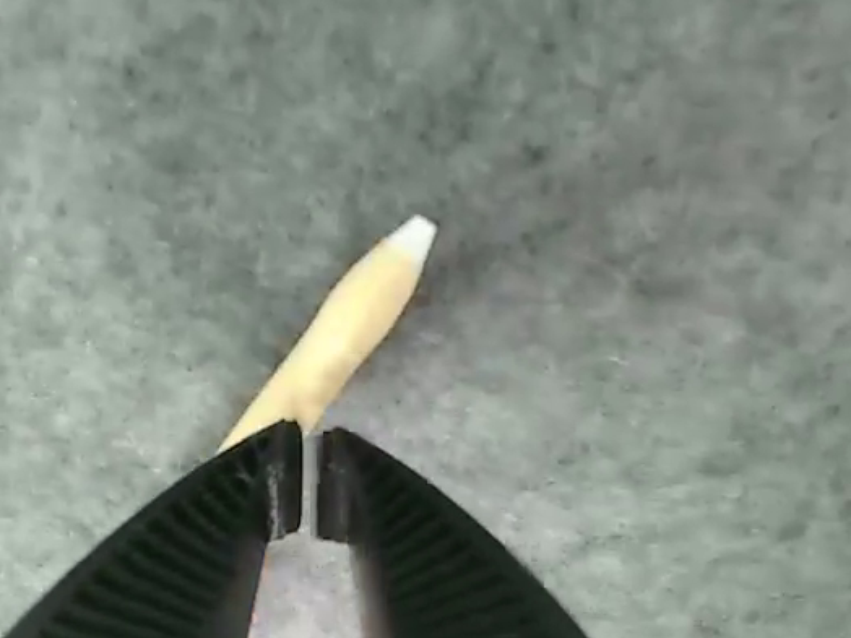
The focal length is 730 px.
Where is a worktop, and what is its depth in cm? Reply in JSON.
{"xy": [643, 182], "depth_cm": 11.7}
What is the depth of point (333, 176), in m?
0.119
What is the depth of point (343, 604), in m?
0.158
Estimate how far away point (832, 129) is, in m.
0.113
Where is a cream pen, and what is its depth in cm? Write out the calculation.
Pixel: (351, 319)
Endpoints: (282, 419), (426, 219)
Apparent span = sqrt((426 - 282)^2 + (419 - 219)^2) = 246 px
Physical span: about 4.4 cm
Distance = focal length * physical span / apparent span = 730 * 4.4 / 246 = 13.1 cm
